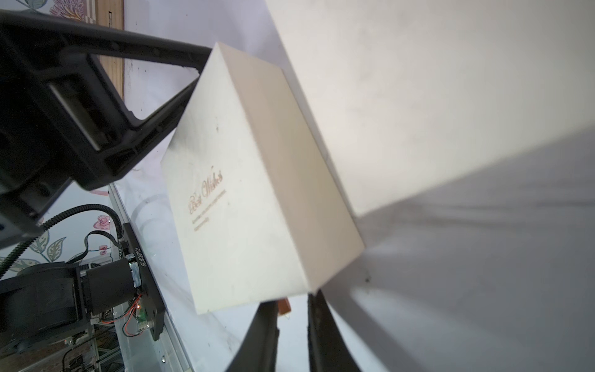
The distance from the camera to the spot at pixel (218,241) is 9.1 cm.
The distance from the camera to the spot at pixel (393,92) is 6.6 cm.
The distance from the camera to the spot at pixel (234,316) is 16.2 cm.
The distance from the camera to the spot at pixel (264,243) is 7.1 cm.
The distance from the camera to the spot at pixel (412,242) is 7.2 cm.
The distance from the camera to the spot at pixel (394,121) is 6.7 cm.
